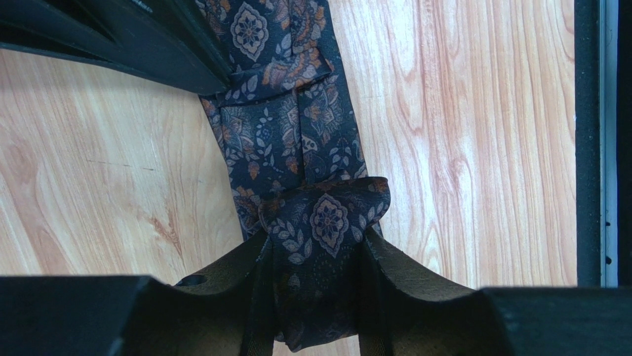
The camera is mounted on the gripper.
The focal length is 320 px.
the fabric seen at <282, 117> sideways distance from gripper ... Left 16 millimetres
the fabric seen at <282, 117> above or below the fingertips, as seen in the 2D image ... Above
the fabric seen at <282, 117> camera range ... 139 millimetres
